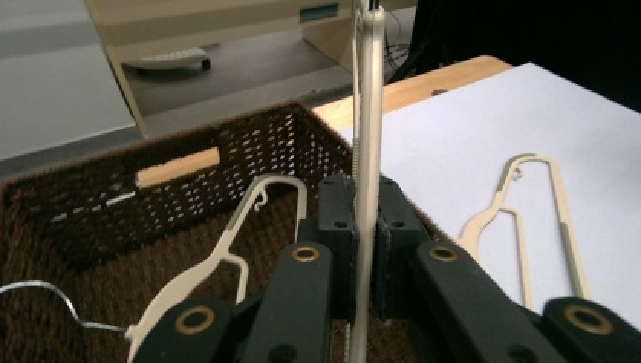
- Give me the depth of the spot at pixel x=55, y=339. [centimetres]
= 23.1
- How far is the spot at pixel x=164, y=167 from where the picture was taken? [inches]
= 17.5
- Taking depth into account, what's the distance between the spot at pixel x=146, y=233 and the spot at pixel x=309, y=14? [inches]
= 57.1
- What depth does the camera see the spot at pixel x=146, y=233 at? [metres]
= 0.340
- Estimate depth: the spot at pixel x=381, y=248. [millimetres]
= 81
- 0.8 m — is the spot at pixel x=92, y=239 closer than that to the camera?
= yes
